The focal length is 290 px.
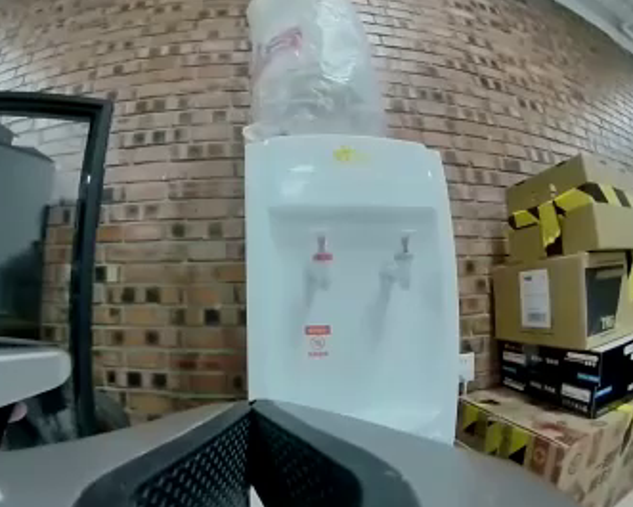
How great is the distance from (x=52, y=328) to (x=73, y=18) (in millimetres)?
1347

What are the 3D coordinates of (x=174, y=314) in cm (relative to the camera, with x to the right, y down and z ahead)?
(-37.1, 16.4, 69.0)

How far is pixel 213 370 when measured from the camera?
2.265 feet

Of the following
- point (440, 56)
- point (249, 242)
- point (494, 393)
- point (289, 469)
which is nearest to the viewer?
point (289, 469)

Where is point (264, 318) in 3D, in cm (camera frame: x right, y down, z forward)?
(-6.2, 8.0, 34.3)

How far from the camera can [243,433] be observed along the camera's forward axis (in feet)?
0.292

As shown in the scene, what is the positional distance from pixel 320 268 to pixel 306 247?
0.038m

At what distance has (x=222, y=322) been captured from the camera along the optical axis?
71.5cm

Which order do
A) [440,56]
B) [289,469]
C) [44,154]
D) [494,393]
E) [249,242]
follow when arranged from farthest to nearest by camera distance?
[440,56], [494,393], [44,154], [249,242], [289,469]

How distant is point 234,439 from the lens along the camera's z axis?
3.30 inches

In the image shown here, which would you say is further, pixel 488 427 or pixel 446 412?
pixel 488 427

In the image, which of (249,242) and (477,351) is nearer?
(249,242)

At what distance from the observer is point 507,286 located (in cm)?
84.0

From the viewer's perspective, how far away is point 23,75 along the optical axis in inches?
26.53

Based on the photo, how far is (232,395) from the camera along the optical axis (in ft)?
2.267

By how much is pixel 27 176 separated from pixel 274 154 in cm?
50.5

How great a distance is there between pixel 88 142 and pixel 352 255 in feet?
1.786

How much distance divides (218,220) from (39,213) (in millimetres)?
445

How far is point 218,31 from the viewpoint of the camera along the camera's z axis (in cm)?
85.9

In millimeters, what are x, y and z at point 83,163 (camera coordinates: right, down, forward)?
(-443, -183, 431)

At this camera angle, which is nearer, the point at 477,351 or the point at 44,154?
the point at 44,154

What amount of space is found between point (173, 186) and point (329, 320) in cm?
61.9

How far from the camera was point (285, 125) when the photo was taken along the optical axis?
1.453ft
